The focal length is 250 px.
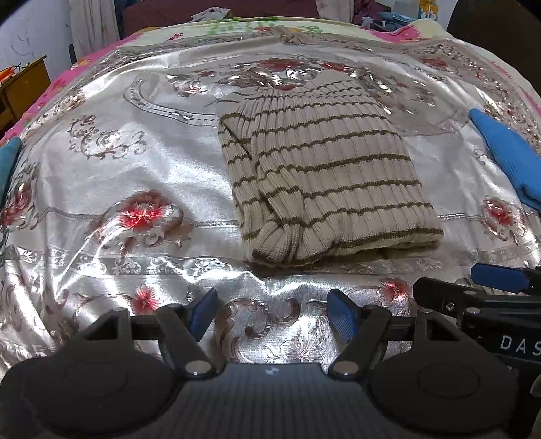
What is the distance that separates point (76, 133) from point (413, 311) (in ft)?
1.497

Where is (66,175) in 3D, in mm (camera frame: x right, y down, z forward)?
(-253, -73, 227)

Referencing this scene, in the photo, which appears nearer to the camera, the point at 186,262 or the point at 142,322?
the point at 142,322

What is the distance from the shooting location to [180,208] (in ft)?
0.715

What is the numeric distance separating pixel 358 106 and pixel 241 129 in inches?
5.07

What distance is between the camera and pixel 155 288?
0.166 metres

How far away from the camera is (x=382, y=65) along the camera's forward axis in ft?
1.630

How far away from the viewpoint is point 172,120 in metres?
0.299

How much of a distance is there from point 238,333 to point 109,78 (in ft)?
1.936

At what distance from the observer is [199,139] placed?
278mm

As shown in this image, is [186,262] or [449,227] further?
[449,227]

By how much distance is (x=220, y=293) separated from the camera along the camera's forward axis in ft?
0.548

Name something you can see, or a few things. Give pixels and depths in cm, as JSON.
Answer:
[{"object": "sweater", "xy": [325, 176], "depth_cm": 20.5}, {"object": "bed", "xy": [118, 169], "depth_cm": 24.3}]

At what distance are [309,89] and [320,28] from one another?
0.807 meters

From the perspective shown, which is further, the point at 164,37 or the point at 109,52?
the point at 164,37

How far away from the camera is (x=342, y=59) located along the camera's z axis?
0.498 meters

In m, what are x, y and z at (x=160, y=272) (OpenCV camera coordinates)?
(-0.083, 0.028, 0.173)

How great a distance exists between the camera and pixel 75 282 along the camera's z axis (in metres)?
0.155
